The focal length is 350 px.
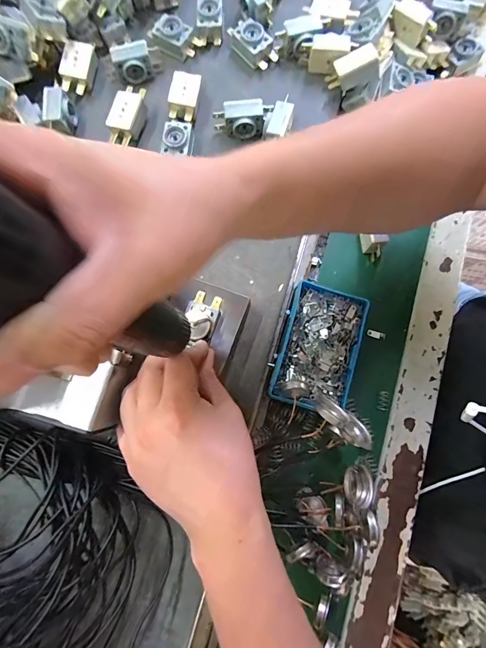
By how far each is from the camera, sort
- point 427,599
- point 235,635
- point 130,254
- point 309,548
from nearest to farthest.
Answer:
point 130,254 → point 235,635 → point 309,548 → point 427,599

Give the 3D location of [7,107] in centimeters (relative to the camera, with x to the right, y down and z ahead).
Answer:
(-22.2, -20.3, 32.5)

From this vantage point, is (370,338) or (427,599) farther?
(427,599)

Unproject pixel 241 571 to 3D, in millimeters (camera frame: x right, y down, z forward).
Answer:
(-1, 146, 205)

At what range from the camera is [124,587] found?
0.818ft

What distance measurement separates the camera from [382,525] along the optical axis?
1.025ft

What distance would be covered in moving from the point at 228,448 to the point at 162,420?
48 mm

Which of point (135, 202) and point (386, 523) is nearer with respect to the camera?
point (135, 202)

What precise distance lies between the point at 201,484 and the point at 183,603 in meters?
0.156

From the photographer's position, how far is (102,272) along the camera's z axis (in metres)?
0.104

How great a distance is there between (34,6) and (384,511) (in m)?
0.566

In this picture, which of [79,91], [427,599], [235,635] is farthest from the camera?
[427,599]

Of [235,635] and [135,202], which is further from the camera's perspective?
[235,635]

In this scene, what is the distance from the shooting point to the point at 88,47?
1.143ft

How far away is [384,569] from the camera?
1.016 feet

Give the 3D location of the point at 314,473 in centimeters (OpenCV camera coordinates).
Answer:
(6.8, 14.2, 32.8)

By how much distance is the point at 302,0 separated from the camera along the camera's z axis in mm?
371

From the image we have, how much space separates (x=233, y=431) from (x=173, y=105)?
0.310m

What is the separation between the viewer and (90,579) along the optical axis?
24.6cm

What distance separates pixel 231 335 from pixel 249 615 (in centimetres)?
18.5

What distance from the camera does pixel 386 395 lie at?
0.335 m

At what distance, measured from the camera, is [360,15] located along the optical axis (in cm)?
35.2

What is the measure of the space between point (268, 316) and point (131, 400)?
143 millimetres
